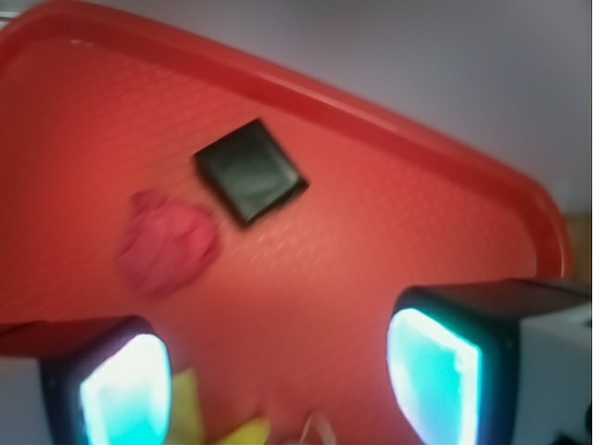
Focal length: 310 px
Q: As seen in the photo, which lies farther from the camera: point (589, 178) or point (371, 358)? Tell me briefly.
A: That would be point (589, 178).
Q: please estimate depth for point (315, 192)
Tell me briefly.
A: That's 184 mm.
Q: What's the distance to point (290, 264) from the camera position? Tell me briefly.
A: 177 mm.
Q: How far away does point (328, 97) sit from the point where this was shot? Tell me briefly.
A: 180 mm.
